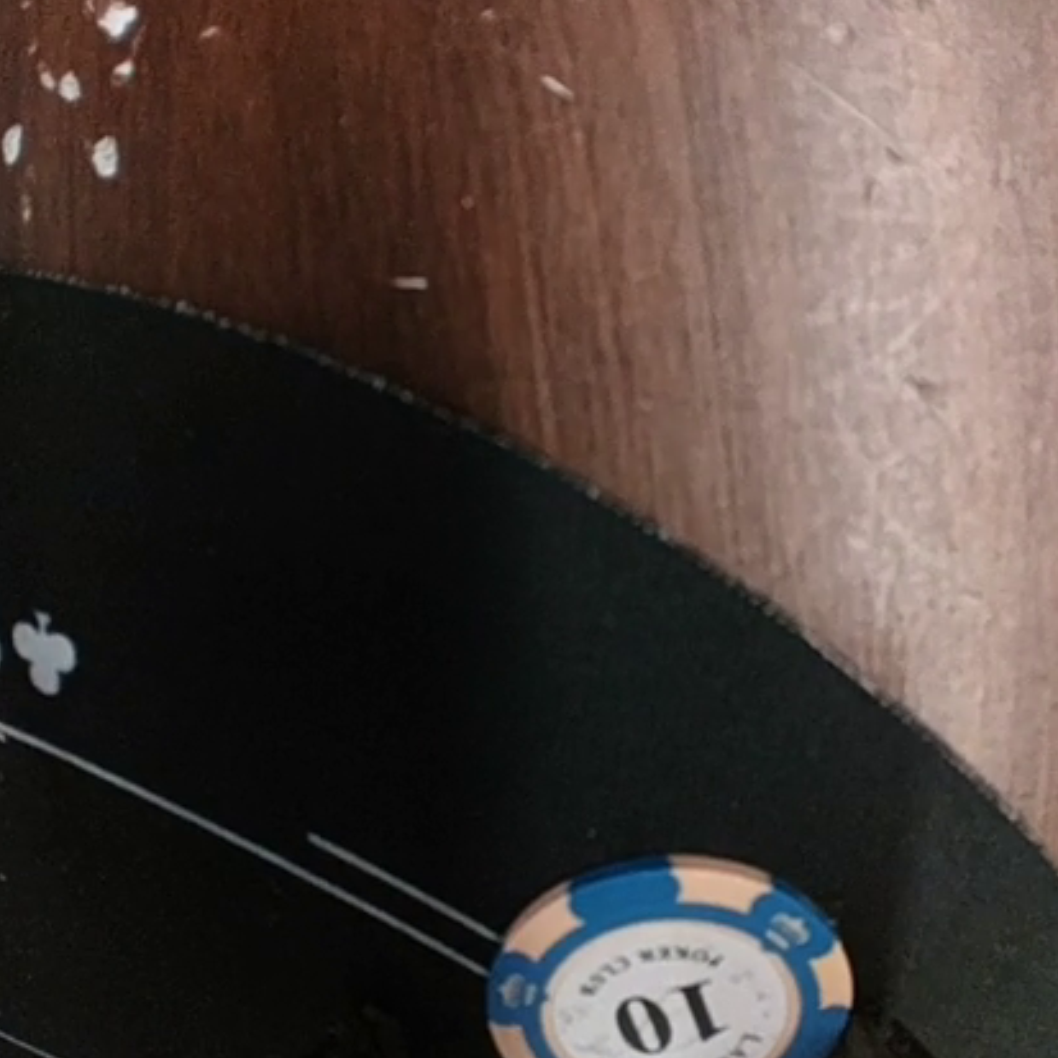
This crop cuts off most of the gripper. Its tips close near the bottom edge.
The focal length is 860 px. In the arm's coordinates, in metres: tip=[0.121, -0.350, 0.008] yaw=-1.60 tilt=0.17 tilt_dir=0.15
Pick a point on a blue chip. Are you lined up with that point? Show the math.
Blue chip: pixel (669, 995)
Where the gripper would land: (619, 1055)
Error right in the picture ≈ 0.006 m
Error up in the picture ≈ 0.013 m
Picture right, in the arm's axes = (cos(yaw), sin(yaw)) = (cos(-1.60), sin(-1.60)) = (-0.029, -1.000)
Picture up, in the arm's axes = (-sin(yaw), cos(yaw)) = (1.000, -0.029)
Move = error right × picture right + error up × picture up = 0.006 × (-0.029, -1.000) + 0.013 × (1.000, -0.029) = (0.013, -0.006) m
Target = tip + move = (0.121, -0.350) + (0.013, -0.006) = (0.134, -0.356) m
Length of the move = √(0.013² + (-0.006)²) = 0.014 m
Lined up (within 0.02 m)? 0.014 < 0.02, so yes
